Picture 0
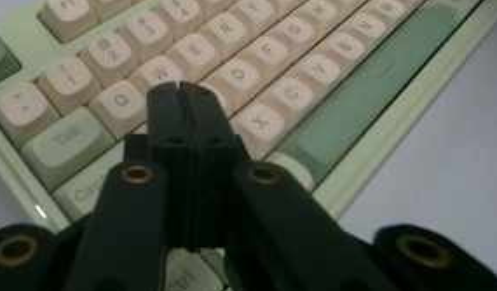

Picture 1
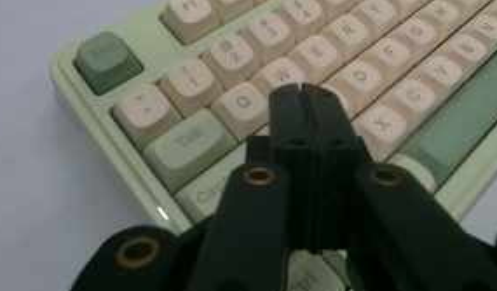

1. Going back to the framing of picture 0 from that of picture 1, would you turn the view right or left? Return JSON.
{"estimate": "right"}
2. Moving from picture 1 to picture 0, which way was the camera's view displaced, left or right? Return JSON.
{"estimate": "right"}
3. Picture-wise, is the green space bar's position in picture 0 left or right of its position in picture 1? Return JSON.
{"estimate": "left"}
